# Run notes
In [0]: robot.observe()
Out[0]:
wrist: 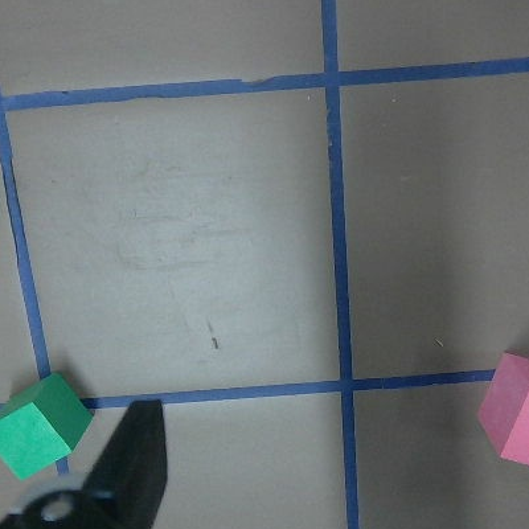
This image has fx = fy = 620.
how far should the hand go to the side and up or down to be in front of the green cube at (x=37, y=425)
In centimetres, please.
left: 21.0; down: 13.7
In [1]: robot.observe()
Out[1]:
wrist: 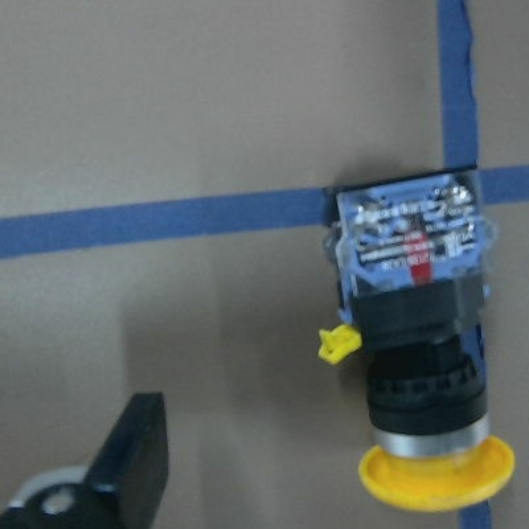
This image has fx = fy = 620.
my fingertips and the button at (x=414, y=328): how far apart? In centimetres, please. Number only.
3.1
